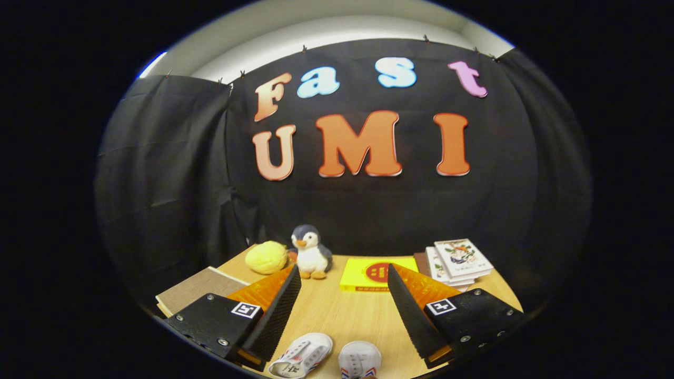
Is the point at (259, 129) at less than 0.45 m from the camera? no
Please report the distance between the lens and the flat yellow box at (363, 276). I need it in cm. 49.2 cm.
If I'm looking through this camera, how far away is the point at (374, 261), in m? That's 0.568 m.
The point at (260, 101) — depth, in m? About 0.830 m.
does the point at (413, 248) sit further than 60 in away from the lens no
